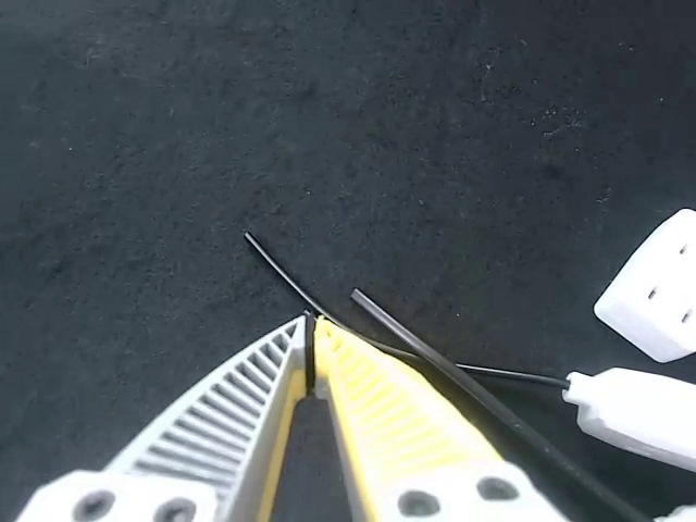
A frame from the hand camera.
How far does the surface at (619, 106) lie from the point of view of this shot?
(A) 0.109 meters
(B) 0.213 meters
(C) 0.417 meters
B
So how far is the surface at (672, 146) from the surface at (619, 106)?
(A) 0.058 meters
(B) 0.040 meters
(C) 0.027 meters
C
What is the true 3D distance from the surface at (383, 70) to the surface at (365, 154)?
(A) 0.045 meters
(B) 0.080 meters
A
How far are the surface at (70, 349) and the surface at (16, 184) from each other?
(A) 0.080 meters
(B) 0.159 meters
A
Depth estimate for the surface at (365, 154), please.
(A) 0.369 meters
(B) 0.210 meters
B
